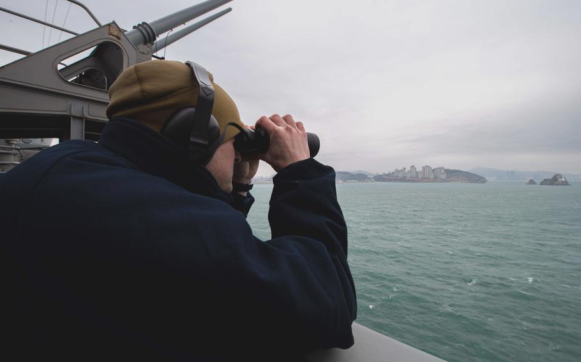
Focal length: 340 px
| camera-to-headset headband seen at (201, 107) distance (inches) | 24 |
| the black headset seen at (196, 122) distance from viewpoint (inches) | 24 |
| range to the tan knit beanie seen at (165, 96) (inches) | 24 |
| the headset ear cup seen at (180, 127) vs the spot at pixel (65, 269) closest | spot at pixel (65, 269) |
